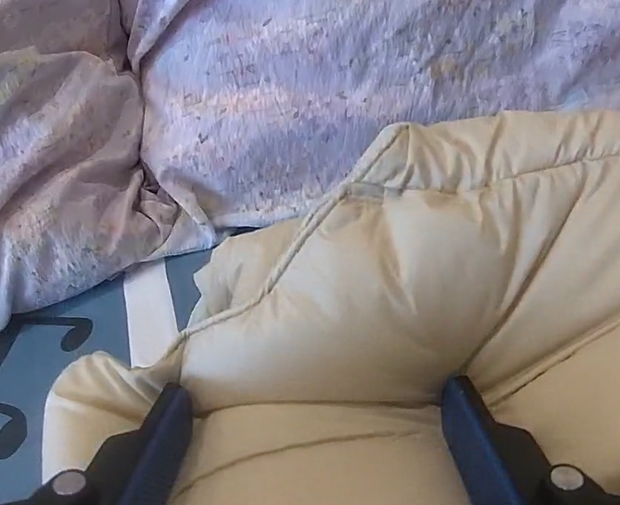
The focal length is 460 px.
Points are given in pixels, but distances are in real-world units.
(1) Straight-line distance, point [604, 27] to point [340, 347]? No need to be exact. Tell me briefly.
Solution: approx 30 centimetres
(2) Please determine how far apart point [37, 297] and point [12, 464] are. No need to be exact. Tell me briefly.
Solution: Just about 10 centimetres.
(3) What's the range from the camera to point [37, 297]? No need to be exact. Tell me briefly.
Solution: About 24 centimetres from the camera.
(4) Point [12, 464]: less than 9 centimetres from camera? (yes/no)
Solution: no
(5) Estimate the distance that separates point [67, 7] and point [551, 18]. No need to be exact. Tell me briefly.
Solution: It's about 31 centimetres.
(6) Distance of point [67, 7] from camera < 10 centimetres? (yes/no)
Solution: no
